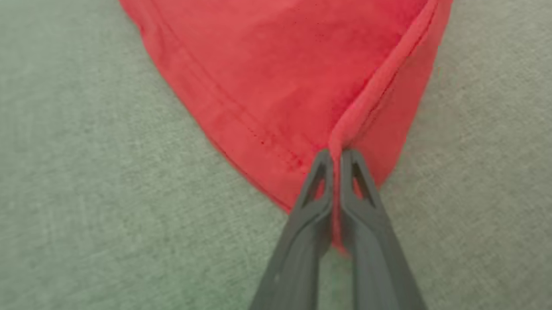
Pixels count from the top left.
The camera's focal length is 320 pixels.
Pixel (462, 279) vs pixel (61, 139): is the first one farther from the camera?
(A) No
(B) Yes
A
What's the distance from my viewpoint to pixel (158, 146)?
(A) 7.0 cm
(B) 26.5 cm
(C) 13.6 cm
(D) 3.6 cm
C
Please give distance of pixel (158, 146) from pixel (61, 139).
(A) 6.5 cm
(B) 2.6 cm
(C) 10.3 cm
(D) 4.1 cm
D
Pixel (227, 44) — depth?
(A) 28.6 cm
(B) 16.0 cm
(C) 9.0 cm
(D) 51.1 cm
B
